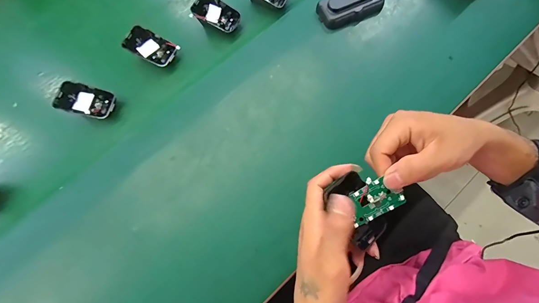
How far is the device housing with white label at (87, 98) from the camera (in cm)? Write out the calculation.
Edge pixels: (57, 93), (114, 108)
Actual size ≈ 8.6 cm
Size in pixels = √((114 - 57)² + (108 - 93)²) = 59 px
Focal length ≈ 280 px
Depth = focal length · actual size / size in pixels = 280 · 8.6 / 59 = 40.8 cm
